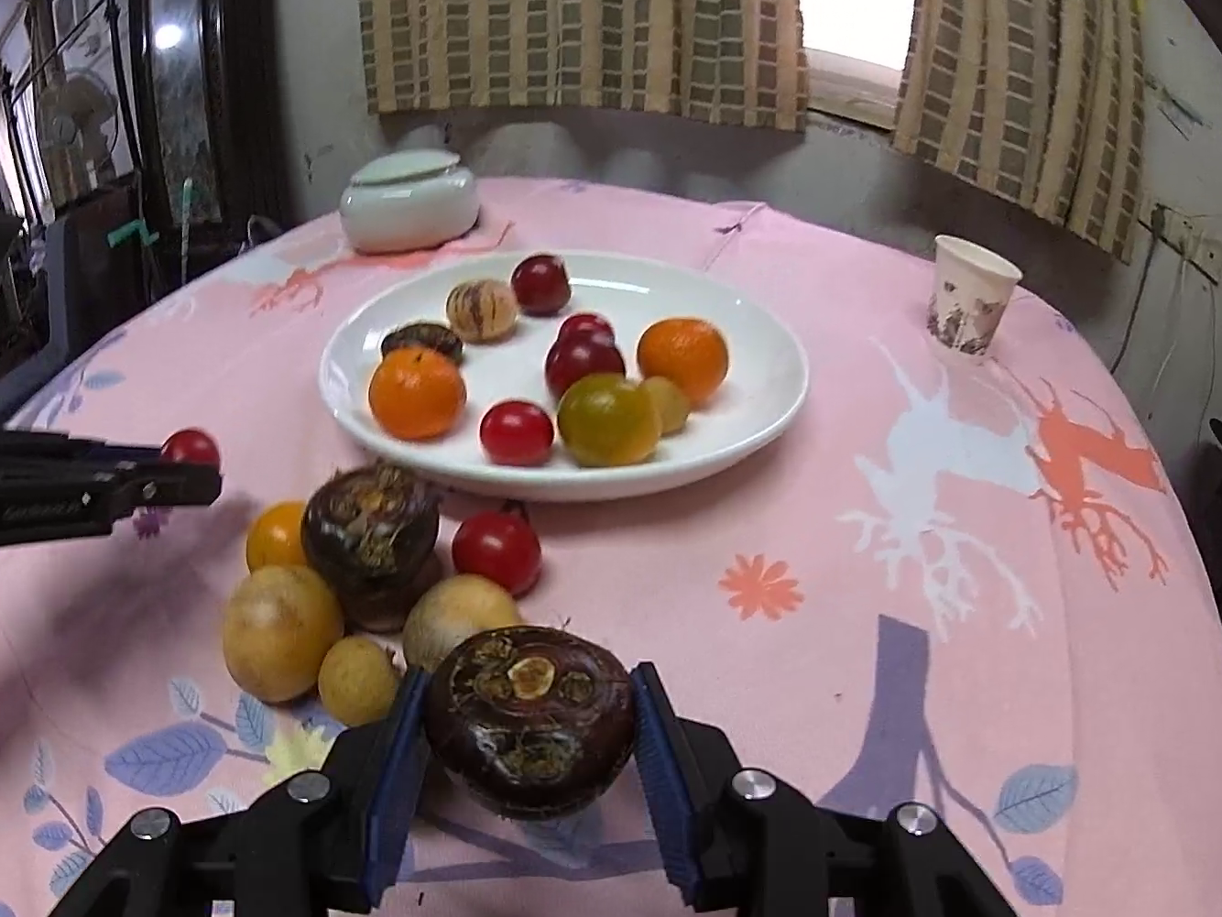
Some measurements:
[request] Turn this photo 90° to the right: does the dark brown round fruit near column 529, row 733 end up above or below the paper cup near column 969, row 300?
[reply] above
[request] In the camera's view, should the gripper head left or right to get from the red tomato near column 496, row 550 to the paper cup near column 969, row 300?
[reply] right
